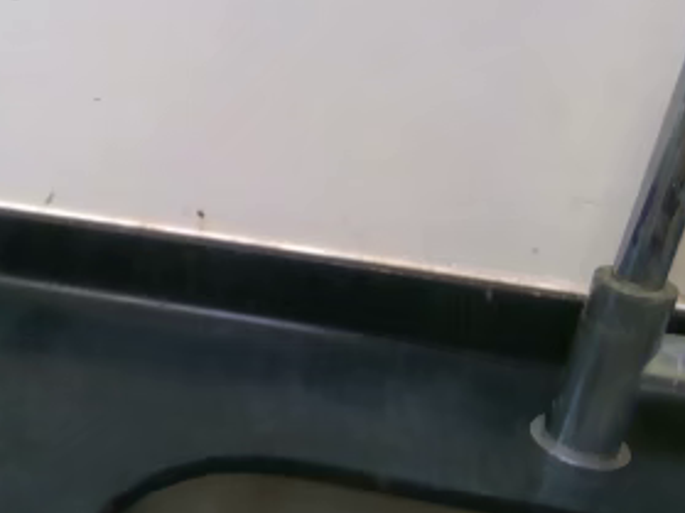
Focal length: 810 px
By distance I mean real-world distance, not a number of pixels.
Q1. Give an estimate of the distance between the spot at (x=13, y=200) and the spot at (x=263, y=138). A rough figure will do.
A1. 17 cm.

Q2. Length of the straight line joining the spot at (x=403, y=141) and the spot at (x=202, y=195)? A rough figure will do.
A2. 13 cm.

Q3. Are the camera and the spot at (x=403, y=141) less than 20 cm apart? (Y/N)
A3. N.

